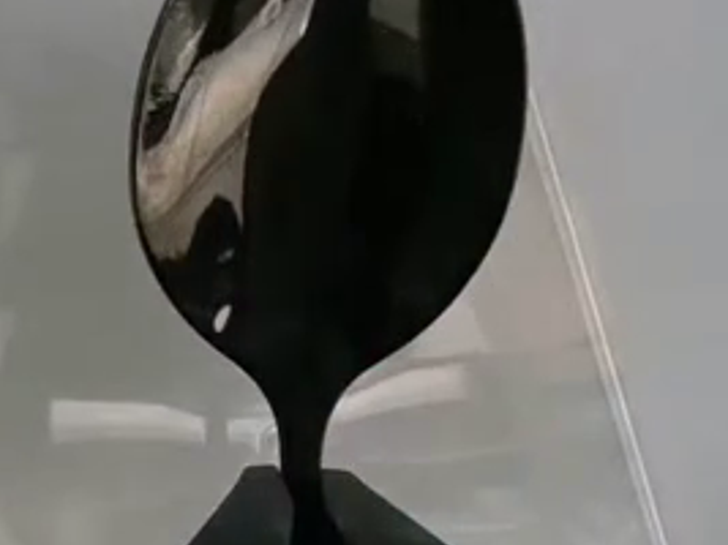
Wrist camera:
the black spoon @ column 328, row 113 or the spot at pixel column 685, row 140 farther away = spot at pixel column 685, row 140
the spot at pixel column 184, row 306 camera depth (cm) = 9.4
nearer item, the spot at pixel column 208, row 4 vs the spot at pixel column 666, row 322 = spot at pixel column 208, row 4
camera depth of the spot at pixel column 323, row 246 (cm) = 9.4
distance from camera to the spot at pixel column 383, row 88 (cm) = 9.2
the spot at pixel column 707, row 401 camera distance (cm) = 16.8
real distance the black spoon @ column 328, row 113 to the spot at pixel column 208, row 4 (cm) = 1.6
